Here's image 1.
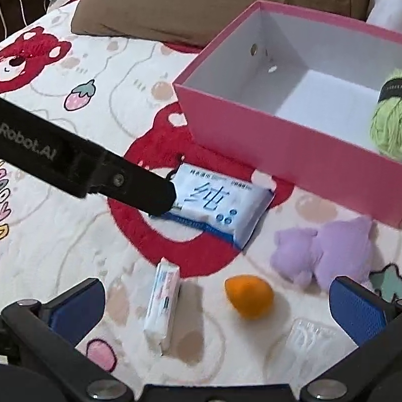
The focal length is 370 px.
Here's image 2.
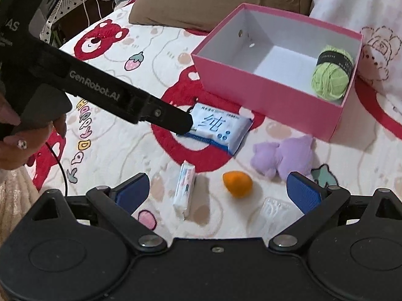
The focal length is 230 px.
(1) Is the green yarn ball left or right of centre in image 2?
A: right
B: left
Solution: A
